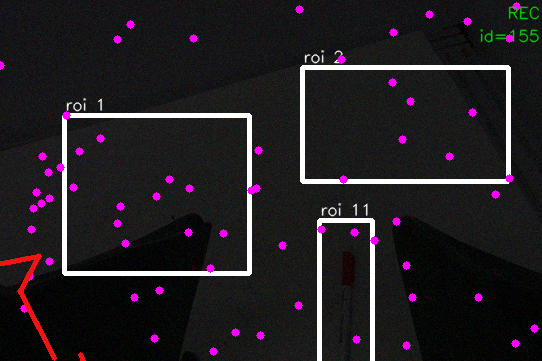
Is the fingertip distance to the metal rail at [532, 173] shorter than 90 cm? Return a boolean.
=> True
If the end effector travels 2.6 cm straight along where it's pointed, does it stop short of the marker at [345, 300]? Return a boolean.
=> True
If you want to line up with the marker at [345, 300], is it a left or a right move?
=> right
